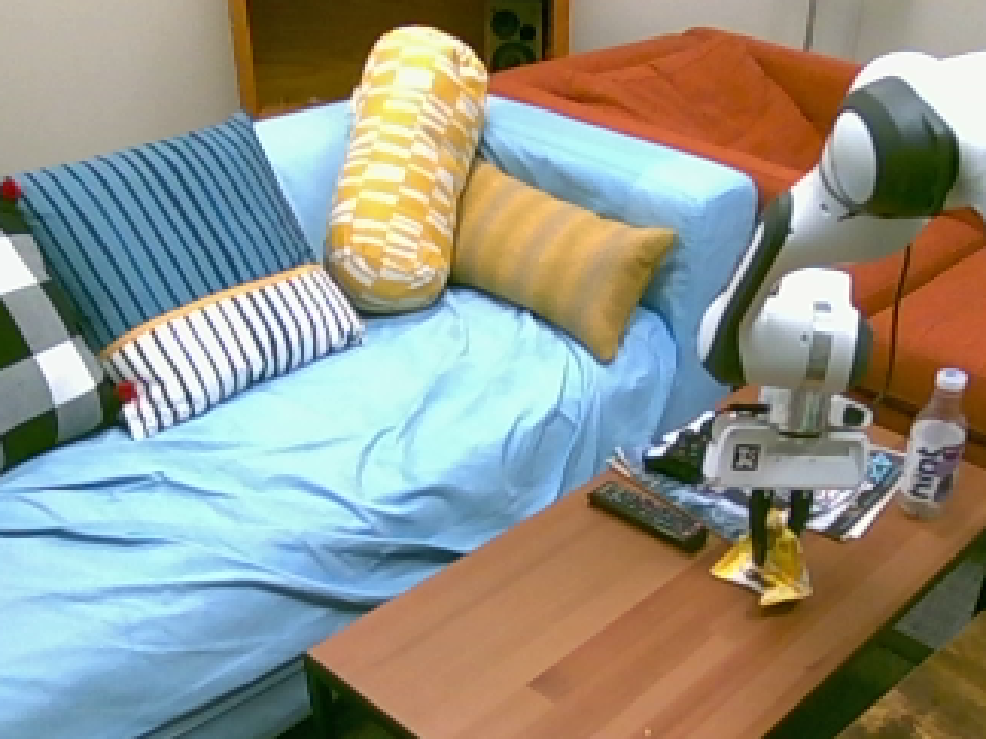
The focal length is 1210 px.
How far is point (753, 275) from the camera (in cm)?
116.3
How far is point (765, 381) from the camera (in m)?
1.266
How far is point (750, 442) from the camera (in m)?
1.374
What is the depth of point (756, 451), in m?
1.379
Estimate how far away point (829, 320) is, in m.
1.242
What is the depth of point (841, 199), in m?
1.057
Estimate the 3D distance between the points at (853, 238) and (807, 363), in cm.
19.3
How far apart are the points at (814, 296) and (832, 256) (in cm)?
18.5
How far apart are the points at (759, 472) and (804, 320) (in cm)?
21.0
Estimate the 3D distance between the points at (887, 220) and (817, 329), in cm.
20.7
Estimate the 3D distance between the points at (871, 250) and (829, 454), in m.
0.363
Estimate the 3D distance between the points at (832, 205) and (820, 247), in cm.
4.4
